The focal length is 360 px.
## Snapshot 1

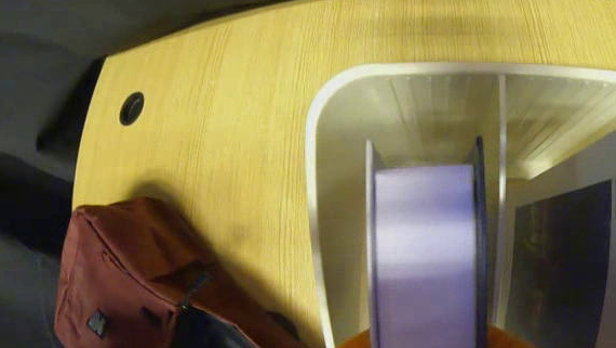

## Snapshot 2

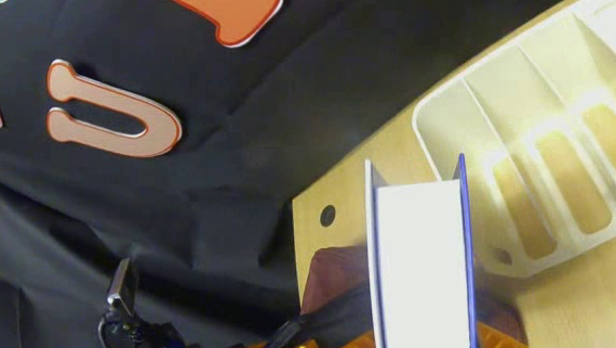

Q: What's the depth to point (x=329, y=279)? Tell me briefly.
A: Somewhere near 54.2 centimeters.
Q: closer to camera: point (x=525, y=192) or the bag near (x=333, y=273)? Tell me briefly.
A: Looks like point (x=525, y=192).
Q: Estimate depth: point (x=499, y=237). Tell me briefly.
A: Approximately 38.4 centimeters.
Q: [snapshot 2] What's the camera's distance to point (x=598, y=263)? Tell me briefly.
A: Close to 28.6 centimeters.
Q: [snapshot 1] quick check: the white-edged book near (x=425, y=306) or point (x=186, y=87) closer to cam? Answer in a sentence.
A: Pretty sure it's the white-edged book near (x=425, y=306).
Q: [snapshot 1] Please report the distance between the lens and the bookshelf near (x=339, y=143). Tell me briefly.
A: About 17.3 centimeters.
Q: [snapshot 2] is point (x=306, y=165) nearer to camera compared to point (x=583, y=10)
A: nope
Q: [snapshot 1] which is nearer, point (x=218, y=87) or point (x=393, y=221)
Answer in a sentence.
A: Point (x=393, y=221) is nearer.
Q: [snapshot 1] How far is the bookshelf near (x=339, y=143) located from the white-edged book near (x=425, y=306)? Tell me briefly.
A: Best guess: 10.1 centimeters.
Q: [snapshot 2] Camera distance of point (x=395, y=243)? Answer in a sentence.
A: It's roughly 11.6 centimeters from the lens.
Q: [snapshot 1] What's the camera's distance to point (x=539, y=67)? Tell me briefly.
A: Approximately 11.2 centimeters.
